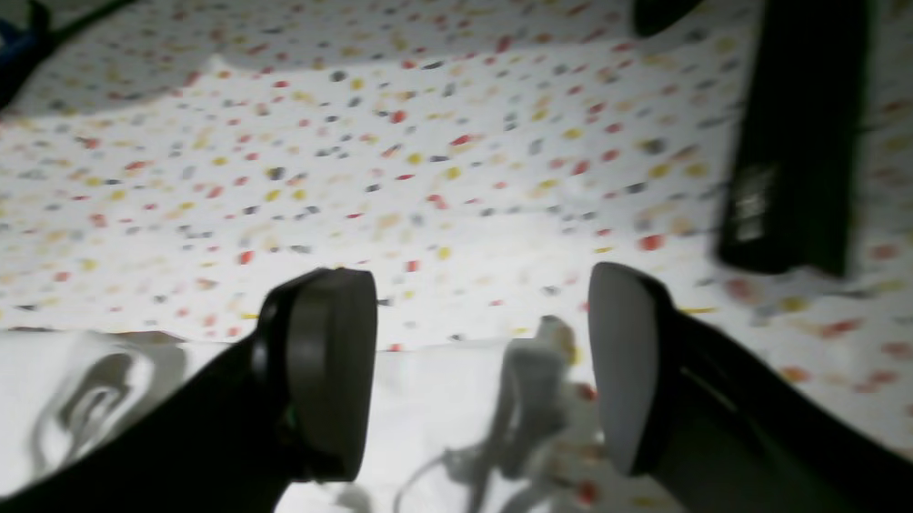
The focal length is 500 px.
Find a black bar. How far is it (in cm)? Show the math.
Position in the image: (792, 131)
Endpoints: (742, 121), (858, 134)
Apparent size = √((858 - 742)² + (134 - 121)²) = 117 px
True size ≈ 7.4 cm
Depth = focal length · true size / apparent size = 500 · 7.4 / 117 = 31.6 cm
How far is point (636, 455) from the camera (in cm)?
8.3
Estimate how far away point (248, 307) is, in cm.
37.8
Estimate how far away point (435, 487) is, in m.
0.310
